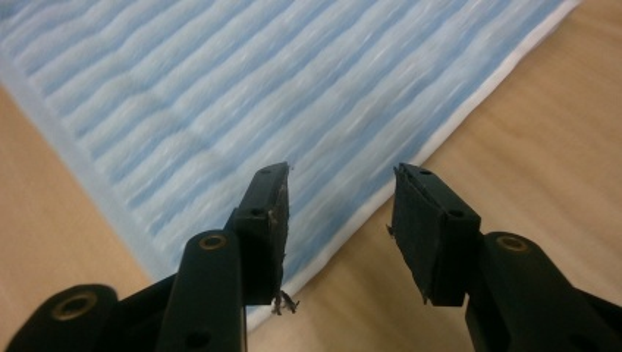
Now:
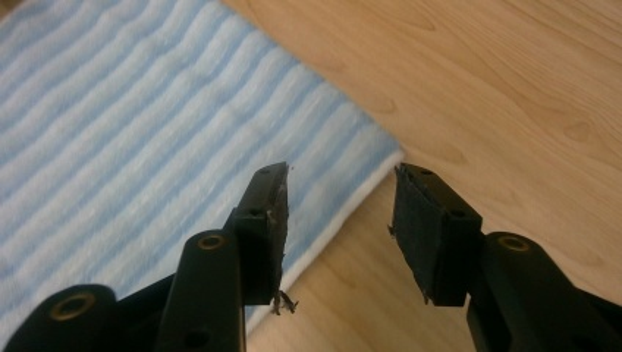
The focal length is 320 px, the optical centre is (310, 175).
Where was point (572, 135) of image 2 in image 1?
out of view
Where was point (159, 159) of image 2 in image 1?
[301, 22]
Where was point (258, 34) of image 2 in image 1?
out of view
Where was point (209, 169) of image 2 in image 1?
[353, 31]
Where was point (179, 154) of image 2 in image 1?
[322, 18]
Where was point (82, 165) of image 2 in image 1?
[223, 26]
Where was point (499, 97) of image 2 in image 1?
out of view
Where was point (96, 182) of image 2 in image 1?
[237, 41]
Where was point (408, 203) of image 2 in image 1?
on the gripper
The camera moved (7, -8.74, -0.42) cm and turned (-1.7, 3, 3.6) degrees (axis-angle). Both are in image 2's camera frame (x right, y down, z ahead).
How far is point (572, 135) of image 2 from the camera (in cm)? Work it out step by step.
Match in image 1: out of view, so can't triangulate
Estimated depth ≈ 18.4 cm
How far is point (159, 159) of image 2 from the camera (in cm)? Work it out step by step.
Match in image 1: (301, 22)
Lens distortion: small
Corrected for the turn = (301, 22) rotated by (1.7, -3, -3.6) degrees = (274, 11)
Shift in y = 11 − 159 = -148 px
Pixels from centre = 11 − 175 = -164 px
Depth = (focal length × move down − pixels from centre × move ahead) / shift = (320 × (-8.74) − (-164) × (-0.42)) / (-148) = (-2796.8 − 68.88) / (-148) = -2865.68 / (-148) = 19.4 cm
